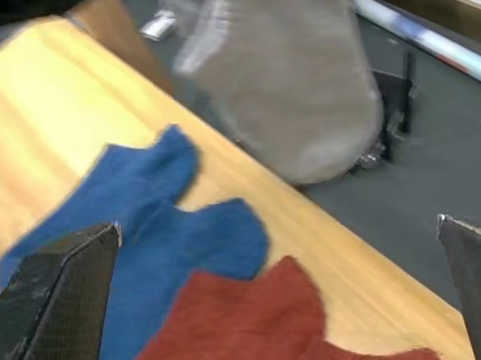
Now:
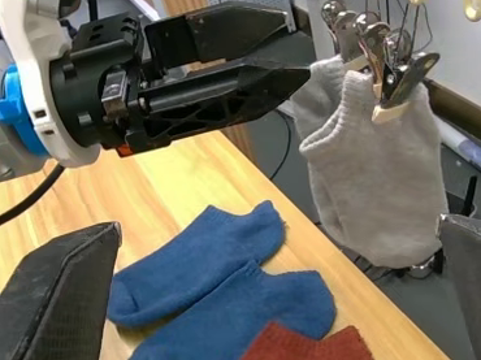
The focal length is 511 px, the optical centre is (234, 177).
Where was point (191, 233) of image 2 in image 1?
[93, 181]
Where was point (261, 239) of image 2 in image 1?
[173, 172]
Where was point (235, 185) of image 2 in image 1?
[136, 112]
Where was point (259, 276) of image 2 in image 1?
[175, 217]
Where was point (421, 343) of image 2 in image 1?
[370, 259]
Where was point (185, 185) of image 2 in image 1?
[79, 124]
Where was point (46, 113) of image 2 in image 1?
out of view
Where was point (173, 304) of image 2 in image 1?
hidden
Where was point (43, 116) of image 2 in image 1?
out of view
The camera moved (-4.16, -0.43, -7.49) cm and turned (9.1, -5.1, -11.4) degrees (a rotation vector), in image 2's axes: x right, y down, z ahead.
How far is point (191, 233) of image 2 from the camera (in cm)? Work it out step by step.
Same point in image 1: (93, 181)
Lens distortion: small
With the camera's turn undone = (93, 181) rotated by (-9.1, 5.1, 11.4) degrees = (134, 238)
Disparity in x = 134 − 191 = -57 px
Pixels from centre = 134 − 234 = -100 px
Depth = (focal length × move right − pixels from centre × move ahead) / disparity = (511 × (-4.16) − (-100) × (-7.49)) / (-57) = (-2125.76 − 749) / (-57) = -2874.76 / (-57) = 50.4 cm
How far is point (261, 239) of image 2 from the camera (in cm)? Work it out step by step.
Same point in image 1: (173, 172)
Lens distortion: small
With the camera's turn undone = (173, 172) rotated by (-9.1, 5.1, 11.4) degrees = (212, 245)
Disparity in x = 212 − 261 = -49 px
Pixels from centre = 212 − 234 = -22 px
Depth = (focal length × move right − pixels from centre × move ahead) / disparity = (511 × (-4.16) − (-22) × (-7.49)) / (-49) = (-2125.76 − 164.78) / (-49) = -2290.54 / (-49) = 46.7 cm
